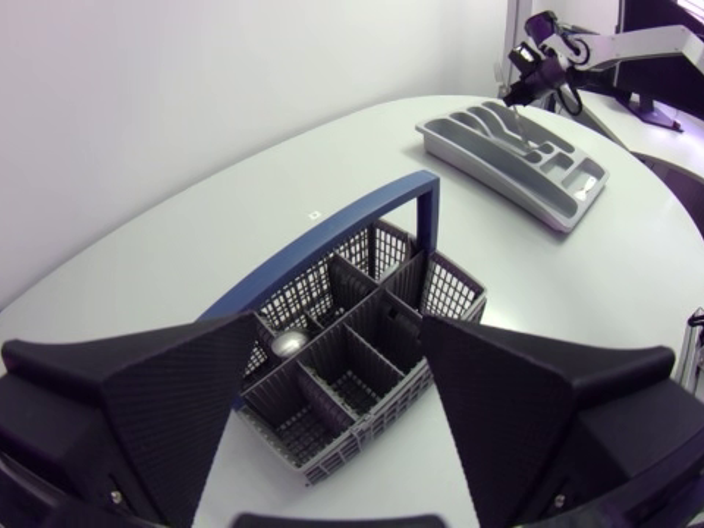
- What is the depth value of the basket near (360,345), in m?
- I'd say 0.270 m.
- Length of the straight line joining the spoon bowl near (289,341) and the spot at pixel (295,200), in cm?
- Just about 34.8 cm.
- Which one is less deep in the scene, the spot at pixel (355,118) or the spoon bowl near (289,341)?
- That's the spoon bowl near (289,341).
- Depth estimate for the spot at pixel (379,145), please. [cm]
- Somewhere near 67.5 cm.
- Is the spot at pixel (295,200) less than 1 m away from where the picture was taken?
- Yes.
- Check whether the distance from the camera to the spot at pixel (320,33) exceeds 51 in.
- No.
